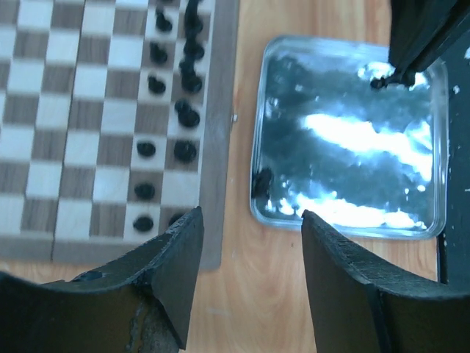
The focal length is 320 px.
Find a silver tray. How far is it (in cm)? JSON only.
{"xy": [349, 140], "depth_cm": 31.2}
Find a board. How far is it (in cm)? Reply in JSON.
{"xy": [51, 109], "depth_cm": 28.3}
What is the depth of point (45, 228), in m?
0.271
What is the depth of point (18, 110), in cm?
28.2
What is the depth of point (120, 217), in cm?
27.5
